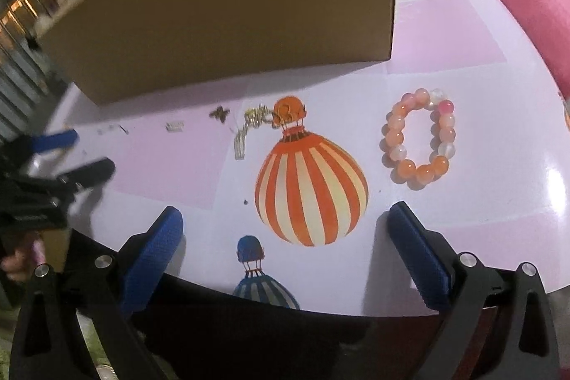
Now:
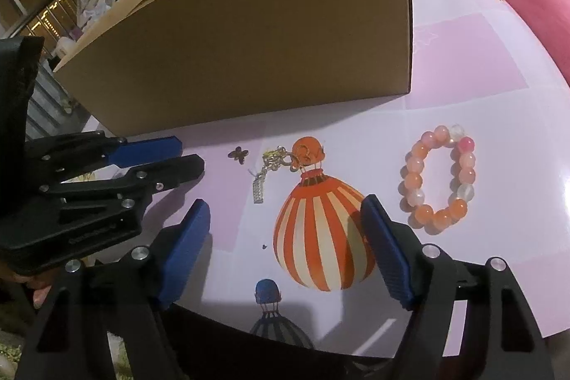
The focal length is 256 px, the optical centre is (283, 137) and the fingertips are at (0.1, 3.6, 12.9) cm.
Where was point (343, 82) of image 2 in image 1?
[325, 47]
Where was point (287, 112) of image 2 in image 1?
[269, 74]
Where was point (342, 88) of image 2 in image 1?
[324, 53]
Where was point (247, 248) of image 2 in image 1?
[228, 204]
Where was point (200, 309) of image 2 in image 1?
[180, 275]
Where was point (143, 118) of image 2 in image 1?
[123, 85]
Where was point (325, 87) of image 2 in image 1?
[308, 49]
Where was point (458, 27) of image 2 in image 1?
[441, 5]
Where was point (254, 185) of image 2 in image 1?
[235, 142]
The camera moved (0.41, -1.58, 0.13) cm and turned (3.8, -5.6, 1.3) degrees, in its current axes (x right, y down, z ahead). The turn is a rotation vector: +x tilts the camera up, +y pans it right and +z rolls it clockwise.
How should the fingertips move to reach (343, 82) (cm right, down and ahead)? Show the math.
Match in image 1: (325, 47)
Lens distortion: too large to triangulate
Depth by eye: about 15.6 cm
Right of the camera: about 3.8 cm
Down from the camera: about -3.5 cm
From the fingertips = (right, down, depth) - fingertips = (3.8, -3.5, 15.6) - (0.1, 3.6, 12.9) = (3.7, -7.1, 2.7) cm
Would closing now pinch that exact spot? no
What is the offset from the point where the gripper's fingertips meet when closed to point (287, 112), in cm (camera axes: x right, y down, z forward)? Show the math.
Match in image 1: (269, 74)
Lens distortion: too large to triangulate
Depth by eye: about 18.4 cm
Right of the camera = (x - centre x) * depth / focal length = (287 - 283) * 18.4 / 256 = 0.3 cm
Down from the camera = (y - centre y) * depth / focal length = (112 - 137) * 18.4 / 256 = -1.8 cm
From the fingertips = (right, down, depth) - fingertips = (0.3, -1.8, 18.4) - (0.1, 3.6, 12.9) = (0.2, -5.4, 5.5) cm
Would closing now pinch that exact spot? no
